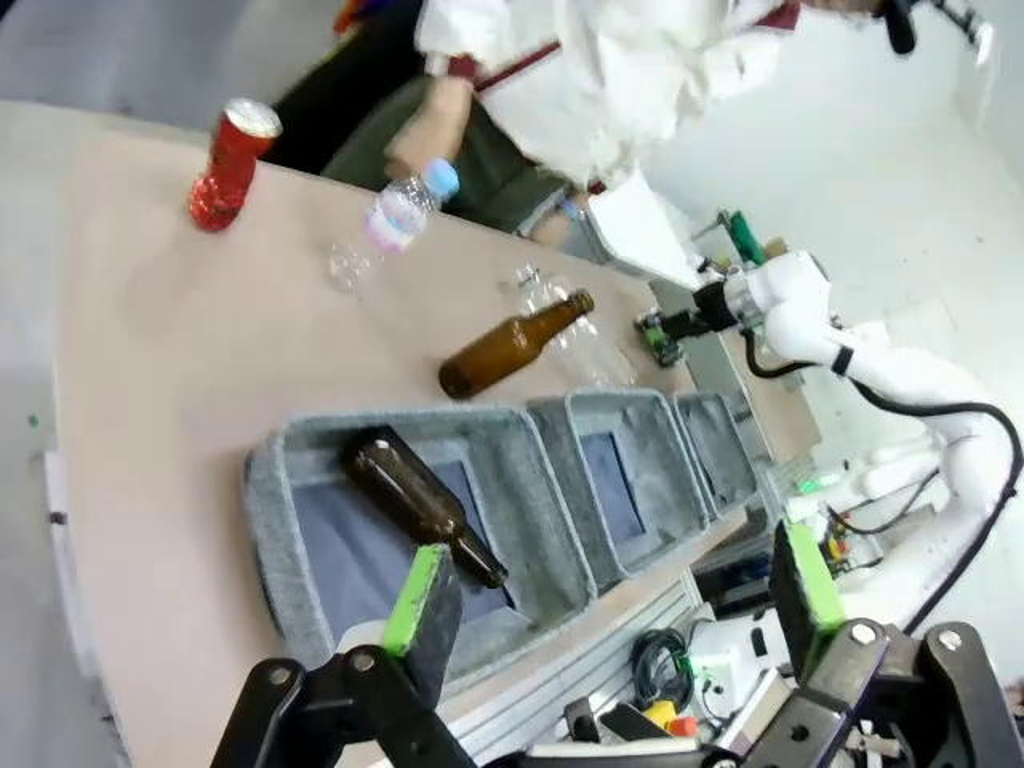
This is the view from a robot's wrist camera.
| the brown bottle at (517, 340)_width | 0.048m |
